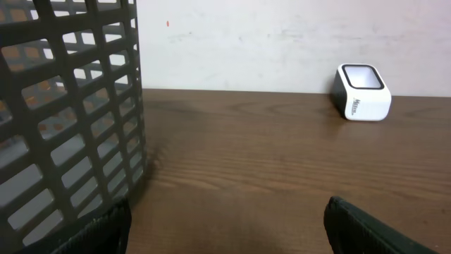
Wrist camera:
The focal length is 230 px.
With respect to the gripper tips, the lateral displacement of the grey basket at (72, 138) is 0.11 m left.
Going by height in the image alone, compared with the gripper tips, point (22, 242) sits lower.
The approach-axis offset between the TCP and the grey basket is 0.08 m.
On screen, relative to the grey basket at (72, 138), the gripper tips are lower.
